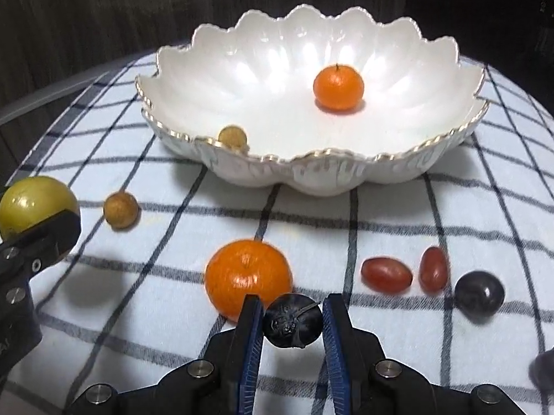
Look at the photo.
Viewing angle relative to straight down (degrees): 44°
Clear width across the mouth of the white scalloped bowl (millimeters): 272 millimetres
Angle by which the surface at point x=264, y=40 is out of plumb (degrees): 37°
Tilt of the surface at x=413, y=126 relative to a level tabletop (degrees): 20°
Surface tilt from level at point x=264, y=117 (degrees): 2°
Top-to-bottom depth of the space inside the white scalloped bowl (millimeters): 61 millimetres
